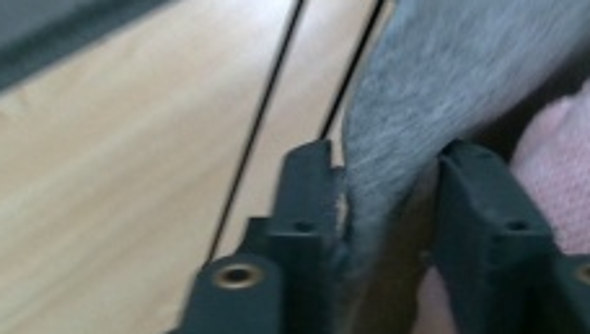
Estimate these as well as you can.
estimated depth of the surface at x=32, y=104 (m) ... 0.325
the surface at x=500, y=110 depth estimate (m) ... 0.108
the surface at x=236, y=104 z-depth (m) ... 0.316
